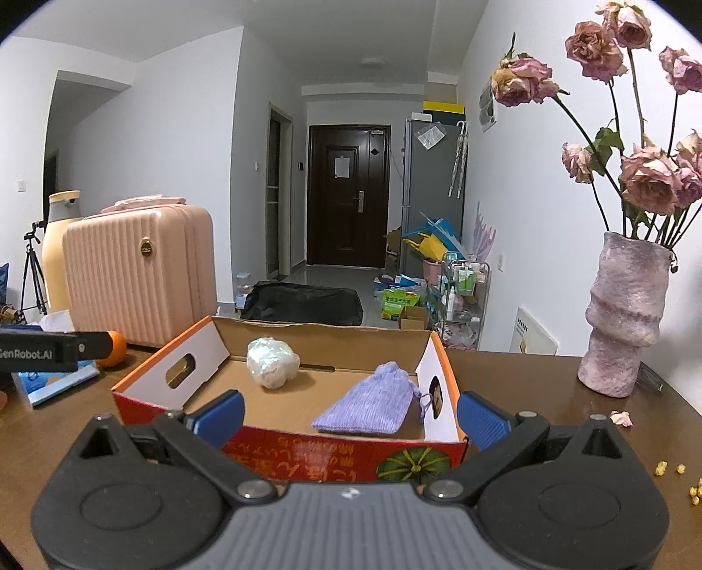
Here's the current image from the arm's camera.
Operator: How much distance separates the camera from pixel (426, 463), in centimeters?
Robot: Approximately 23.0 centimeters.
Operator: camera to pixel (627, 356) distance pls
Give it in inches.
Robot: 13.8 inches, roughly.
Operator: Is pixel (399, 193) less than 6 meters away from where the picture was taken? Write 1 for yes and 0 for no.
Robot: 1
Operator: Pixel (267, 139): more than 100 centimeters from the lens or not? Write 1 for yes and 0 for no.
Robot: 1
